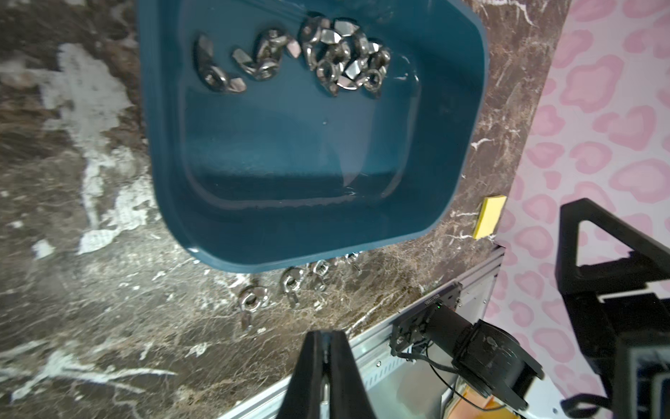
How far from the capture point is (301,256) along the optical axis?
148mm

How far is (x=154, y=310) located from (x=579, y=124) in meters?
0.735

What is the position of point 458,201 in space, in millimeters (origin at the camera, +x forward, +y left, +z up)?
(394, -198, 12)

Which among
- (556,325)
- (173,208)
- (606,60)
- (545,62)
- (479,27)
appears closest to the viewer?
(173,208)

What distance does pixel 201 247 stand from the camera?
4.33 inches

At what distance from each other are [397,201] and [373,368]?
10.88 inches

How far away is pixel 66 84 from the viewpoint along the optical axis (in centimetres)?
11.2

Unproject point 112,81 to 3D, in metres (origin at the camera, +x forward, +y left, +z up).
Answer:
(0.121, 0.118, 0.064)

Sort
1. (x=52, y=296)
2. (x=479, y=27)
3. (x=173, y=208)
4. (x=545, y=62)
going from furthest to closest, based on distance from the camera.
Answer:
(x=545, y=62) > (x=479, y=27) > (x=52, y=296) > (x=173, y=208)

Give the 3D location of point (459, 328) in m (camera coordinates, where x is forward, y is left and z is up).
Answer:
(0.406, -0.204, -0.184)

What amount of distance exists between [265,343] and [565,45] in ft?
2.370

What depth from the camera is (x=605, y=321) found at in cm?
18.3

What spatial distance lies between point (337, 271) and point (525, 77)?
421mm

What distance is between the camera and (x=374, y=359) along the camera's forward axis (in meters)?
0.382

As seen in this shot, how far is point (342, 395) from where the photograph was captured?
0.207 feet

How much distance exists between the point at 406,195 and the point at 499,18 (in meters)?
0.251

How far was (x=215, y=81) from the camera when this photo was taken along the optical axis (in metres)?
0.143

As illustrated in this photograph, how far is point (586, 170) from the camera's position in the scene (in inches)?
19.68

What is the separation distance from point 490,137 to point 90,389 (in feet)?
1.725

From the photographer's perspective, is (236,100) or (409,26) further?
(409,26)

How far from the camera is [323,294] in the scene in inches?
10.61

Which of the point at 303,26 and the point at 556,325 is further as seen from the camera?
the point at 556,325

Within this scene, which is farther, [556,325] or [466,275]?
[556,325]
